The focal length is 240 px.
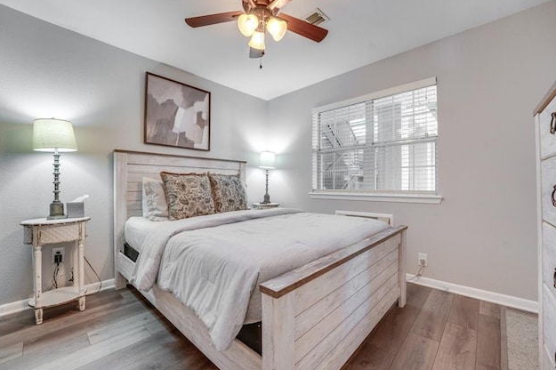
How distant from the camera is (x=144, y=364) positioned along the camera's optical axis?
141 cm

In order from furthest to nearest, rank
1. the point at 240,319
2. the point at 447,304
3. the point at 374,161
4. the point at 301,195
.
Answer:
1. the point at 301,195
2. the point at 374,161
3. the point at 447,304
4. the point at 240,319

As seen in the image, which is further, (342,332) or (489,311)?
(489,311)

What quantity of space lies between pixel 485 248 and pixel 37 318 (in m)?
3.78

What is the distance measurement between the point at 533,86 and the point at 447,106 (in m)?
0.59

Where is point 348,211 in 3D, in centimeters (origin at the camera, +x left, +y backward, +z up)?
(-92, -313, -34)

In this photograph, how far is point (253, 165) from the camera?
159 inches

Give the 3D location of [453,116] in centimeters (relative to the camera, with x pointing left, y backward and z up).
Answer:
(-175, -240, 68)

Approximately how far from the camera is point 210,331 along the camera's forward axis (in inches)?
43.7

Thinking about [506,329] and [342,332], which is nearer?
[342,332]

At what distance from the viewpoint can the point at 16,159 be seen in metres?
2.04

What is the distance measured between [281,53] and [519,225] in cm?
282

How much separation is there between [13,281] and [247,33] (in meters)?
2.77

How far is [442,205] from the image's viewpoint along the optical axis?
8.01 ft

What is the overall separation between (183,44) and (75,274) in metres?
2.49

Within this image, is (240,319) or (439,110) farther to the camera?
(439,110)

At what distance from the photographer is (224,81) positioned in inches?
136

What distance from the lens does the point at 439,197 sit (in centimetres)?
244

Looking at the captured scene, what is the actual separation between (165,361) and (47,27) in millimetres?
2942

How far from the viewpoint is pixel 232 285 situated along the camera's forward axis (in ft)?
3.48

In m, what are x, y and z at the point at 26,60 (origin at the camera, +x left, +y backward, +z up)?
(2.17, -2.08, 1.07)

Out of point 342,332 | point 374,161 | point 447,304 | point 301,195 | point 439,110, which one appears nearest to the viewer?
point 342,332

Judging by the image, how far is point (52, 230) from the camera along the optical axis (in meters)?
1.90
